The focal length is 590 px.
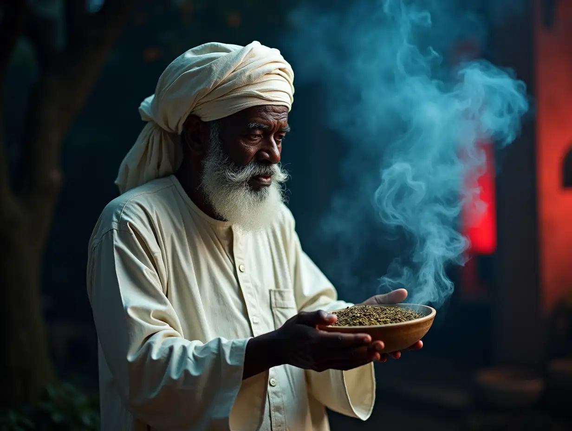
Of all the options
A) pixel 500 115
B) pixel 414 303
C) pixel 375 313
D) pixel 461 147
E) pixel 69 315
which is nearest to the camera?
pixel 375 313

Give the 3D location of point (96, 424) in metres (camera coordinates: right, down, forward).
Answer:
(-1.67, 1.84, 5.24)

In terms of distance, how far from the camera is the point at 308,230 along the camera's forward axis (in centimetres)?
1016

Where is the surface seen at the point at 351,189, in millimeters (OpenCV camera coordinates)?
(1117, -438, 10102)

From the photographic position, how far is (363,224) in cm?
973

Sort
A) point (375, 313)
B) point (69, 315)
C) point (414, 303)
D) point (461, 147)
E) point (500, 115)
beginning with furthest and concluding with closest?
point (69, 315) → point (461, 147) → point (500, 115) → point (414, 303) → point (375, 313)

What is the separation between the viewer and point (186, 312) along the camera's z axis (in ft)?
8.38

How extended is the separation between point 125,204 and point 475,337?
7.93 metres

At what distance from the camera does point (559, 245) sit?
7.95 meters

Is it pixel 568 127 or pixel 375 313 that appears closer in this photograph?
pixel 375 313

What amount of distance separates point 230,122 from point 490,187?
288 inches

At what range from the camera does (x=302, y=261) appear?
3.14m

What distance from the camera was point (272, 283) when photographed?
2914mm

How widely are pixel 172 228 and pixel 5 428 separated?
122 inches

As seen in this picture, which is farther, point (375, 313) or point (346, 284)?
point (346, 284)

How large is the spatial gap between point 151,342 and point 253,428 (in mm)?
553

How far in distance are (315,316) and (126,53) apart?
9.54m

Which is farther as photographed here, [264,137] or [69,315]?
[69,315]

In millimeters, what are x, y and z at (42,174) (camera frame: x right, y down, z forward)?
(-2252, -376, 5492)

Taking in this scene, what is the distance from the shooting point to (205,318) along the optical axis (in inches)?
101

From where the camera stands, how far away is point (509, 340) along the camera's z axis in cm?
823

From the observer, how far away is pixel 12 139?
11898mm

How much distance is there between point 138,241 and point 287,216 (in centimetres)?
94
